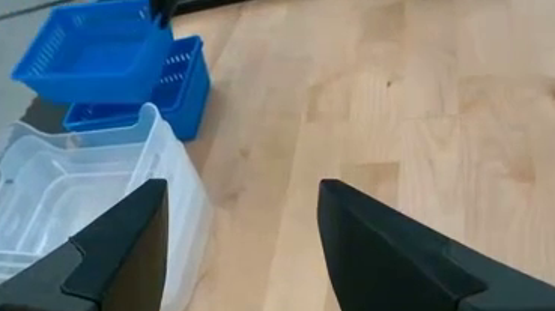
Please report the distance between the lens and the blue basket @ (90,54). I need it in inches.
21.4 inches

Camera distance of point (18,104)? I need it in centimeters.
234.3 centimeters

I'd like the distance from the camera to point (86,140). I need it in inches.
17.7 inches

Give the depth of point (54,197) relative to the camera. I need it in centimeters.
47.8 centimeters

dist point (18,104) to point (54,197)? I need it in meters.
2.191 meters

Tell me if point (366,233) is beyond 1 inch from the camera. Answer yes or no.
yes

